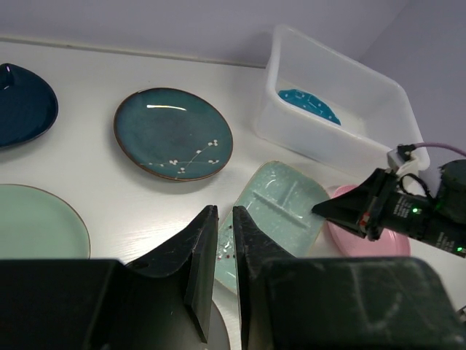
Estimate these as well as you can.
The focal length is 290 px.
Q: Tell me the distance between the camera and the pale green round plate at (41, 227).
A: Estimated at 36.2 centimeters.
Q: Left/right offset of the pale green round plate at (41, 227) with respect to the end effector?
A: 24.3 centimeters to the left.
